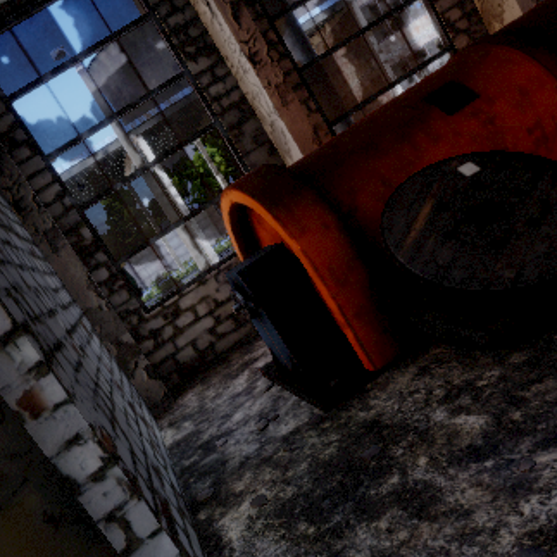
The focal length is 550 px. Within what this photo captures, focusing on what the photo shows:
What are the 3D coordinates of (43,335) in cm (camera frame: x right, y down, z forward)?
(-159, 39, 352)

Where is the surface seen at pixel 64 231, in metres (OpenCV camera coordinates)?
(-3.58, -0.75, 8.85)

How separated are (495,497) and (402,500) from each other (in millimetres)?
653

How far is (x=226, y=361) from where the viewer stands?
9111 mm

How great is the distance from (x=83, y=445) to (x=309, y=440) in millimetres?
2559

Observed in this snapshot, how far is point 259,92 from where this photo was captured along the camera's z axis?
9.30 meters

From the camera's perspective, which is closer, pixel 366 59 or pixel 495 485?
pixel 495 485

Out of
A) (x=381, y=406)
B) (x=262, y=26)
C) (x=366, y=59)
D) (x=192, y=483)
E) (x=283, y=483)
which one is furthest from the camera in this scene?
(x=366, y=59)

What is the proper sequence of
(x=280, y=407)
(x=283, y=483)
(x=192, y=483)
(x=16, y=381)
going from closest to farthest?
(x=16, y=381)
(x=283, y=483)
(x=192, y=483)
(x=280, y=407)

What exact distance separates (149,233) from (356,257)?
52.5 meters

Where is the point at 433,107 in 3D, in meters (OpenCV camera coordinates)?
(1.54, -1.72, 6.18)

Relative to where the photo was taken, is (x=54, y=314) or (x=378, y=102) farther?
(x=378, y=102)

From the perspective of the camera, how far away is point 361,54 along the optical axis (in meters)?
33.2

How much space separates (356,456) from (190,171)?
5389 centimetres

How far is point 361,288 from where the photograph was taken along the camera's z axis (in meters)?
5.36

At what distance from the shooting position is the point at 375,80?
110 ft

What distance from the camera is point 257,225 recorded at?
6867mm

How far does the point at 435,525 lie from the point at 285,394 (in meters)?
3.29

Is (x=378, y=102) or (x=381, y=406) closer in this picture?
(x=381, y=406)

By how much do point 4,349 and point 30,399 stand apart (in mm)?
318

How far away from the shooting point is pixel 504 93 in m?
6.21

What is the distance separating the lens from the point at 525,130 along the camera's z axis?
6147mm

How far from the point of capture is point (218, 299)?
9.64m
